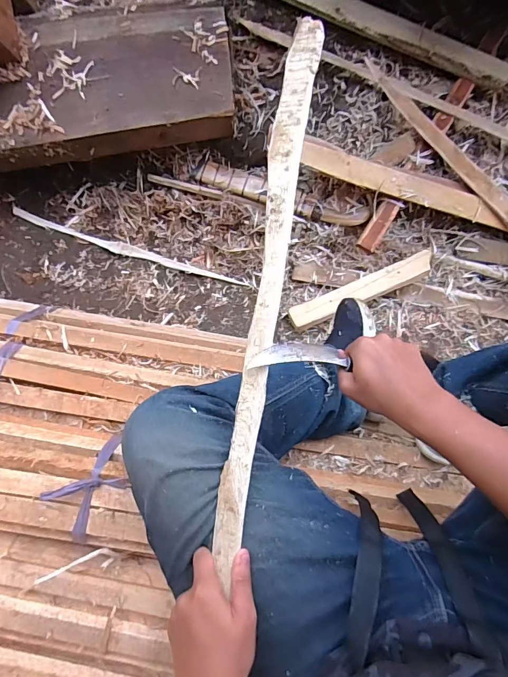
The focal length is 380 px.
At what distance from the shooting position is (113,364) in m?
0.692

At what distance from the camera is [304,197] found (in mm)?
969

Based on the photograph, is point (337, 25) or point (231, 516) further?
point (337, 25)

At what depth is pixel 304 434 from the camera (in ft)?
1.996

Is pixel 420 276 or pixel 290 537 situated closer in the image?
pixel 290 537

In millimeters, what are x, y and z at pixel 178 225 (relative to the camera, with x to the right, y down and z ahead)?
(-207, -310, 1055)

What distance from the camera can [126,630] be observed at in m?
0.527

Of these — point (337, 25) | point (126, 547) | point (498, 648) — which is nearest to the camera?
point (498, 648)

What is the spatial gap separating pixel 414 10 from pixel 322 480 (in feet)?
3.661

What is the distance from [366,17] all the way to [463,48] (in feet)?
0.793

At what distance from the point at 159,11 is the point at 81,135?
0.334m

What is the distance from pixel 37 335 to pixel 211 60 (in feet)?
2.327

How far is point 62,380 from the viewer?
2.172ft

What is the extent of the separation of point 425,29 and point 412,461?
97.7cm

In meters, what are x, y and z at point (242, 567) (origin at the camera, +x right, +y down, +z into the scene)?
(-0.012, 0.225, 0.376)

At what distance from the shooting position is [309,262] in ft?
3.318

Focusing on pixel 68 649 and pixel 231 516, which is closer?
pixel 231 516

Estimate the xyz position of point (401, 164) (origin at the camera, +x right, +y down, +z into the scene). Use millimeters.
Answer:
(356, -422, 930)

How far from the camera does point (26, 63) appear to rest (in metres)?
0.868

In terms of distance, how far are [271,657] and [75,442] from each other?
371mm

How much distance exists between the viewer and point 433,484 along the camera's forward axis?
65.5 cm

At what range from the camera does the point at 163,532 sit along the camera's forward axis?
0.407 metres

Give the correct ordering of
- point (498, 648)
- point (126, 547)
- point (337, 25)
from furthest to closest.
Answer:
1. point (337, 25)
2. point (126, 547)
3. point (498, 648)
